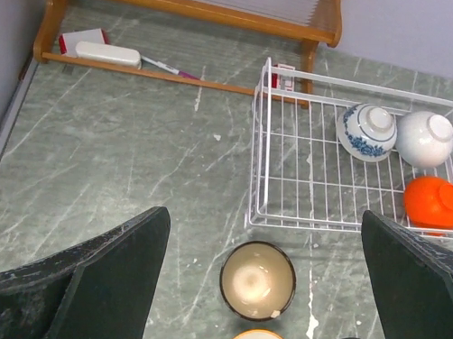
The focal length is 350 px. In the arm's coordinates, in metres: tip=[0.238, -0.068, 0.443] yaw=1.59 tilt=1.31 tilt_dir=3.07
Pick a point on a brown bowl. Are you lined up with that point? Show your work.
Brown bowl: at (256, 273)
Where the gripper would land, going straight down: (187, 300)
Gap right in the picture ~ 0.103 m
Gap up in the picture ~ 0.043 m
Picture right, in the arm's axes = (cos(yaw), sin(yaw)) = (cos(1.59), sin(1.59)) = (-0.019, 1.000)
Picture up, in the arm's axes = (-sin(yaw), cos(yaw)) = (-1.000, -0.019)
Move = gap right * picture right + gap up * picture up = 0.103 * (-0.019, 1.000) + 0.043 * (-1.000, -0.019) = (-0.045, 0.102) m
Goal = tip + move = (0.238, -0.068) + (-0.045, 0.102) = (0.193, 0.034) m
Length of the move = sqrt((-0.045)**2 + 0.102**2) = 0.111 m
Lined up (within 0.02 m)? 0.111 >= 0.02, so no
